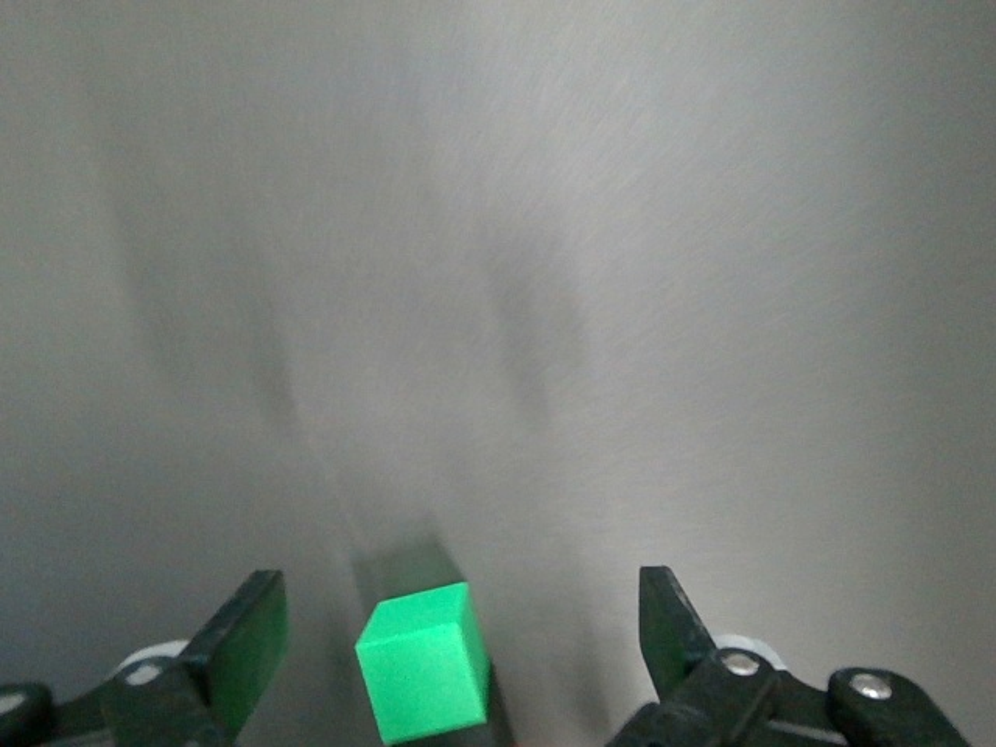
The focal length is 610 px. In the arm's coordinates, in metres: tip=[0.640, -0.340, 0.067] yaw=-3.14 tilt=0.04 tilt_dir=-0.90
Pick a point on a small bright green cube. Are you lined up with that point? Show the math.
Small bright green cube: pixel (420, 646)
Where the gripper would land: (481, 528)
Gap right in the picture ≈ -0.017 m
Gap up in the picture ≈ -0.023 m
Picture right, in the arm's axes = (cos(yaw), sin(yaw)) = (cos(-3.14), sin(-3.14)) = (-1.000, -0.002)
Picture up, in the arm's axes = (-sin(yaw), cos(yaw)) = (0.002, -1.000)
Move = gap right × picture right + gap up × picture up = -0.017 × (-1.000, -0.002) + (-0.023) × (0.002, -1.000) = (0.017, 0.023) m
Goal = tip + move = (0.640, -0.340) + (0.017, 0.023) = (0.657, -0.317) m
Length of the move = √(0.017² + 0.023²) = 0.029 m
Lined up (within 0.02 m)? 0.029 ≥ 0.02, so no
